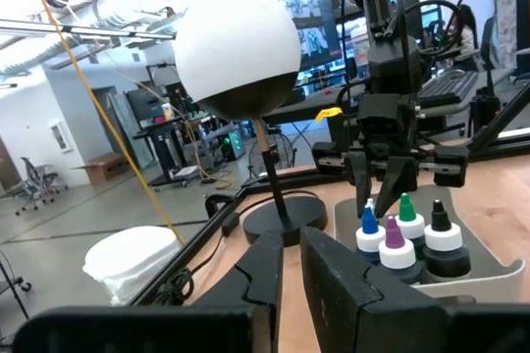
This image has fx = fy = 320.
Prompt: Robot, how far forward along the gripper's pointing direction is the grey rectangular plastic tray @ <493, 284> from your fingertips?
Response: Looks like 9.6 cm.

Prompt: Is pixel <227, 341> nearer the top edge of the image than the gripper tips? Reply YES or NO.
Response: NO.

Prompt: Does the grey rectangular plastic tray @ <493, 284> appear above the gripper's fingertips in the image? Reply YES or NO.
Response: NO.

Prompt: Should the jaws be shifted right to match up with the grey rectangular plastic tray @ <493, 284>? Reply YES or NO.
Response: YES

